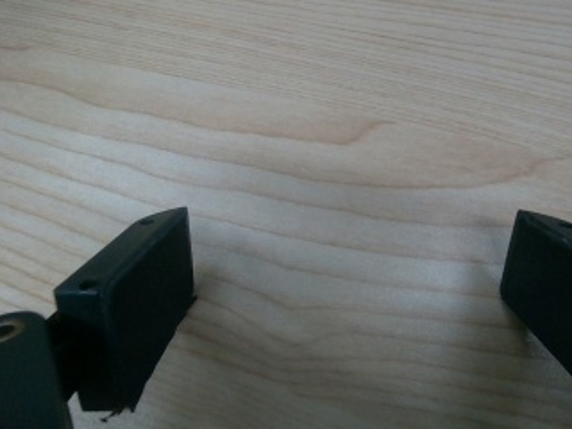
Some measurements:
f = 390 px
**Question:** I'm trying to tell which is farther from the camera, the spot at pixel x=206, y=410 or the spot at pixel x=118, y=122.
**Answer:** spot at pixel x=118, y=122

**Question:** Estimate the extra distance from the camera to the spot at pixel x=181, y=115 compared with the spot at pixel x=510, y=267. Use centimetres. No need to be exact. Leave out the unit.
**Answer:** 5

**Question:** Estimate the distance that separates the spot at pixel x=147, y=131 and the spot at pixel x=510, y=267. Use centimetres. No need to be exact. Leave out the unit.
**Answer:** 11

